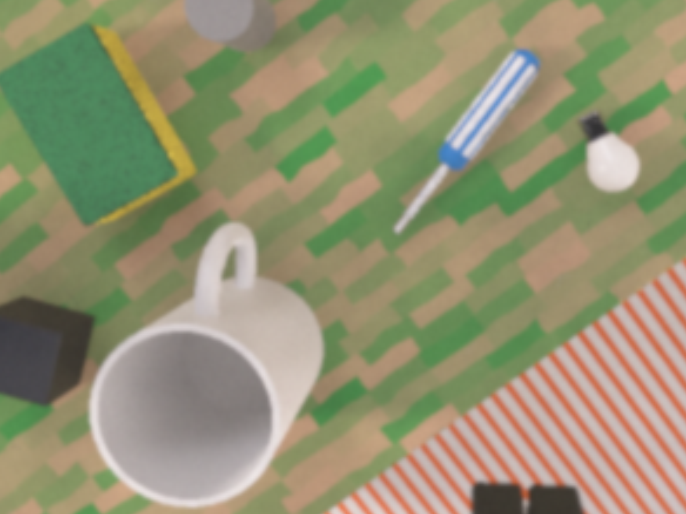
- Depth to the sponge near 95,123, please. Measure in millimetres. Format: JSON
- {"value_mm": 415}
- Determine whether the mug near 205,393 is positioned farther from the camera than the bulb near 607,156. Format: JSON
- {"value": true}
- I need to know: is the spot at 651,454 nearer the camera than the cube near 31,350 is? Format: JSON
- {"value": false}
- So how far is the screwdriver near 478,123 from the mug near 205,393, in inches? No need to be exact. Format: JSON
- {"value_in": 8}
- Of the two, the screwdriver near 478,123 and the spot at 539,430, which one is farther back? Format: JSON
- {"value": "spot at 539,430"}
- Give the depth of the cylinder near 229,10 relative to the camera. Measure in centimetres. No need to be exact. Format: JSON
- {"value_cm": 38}
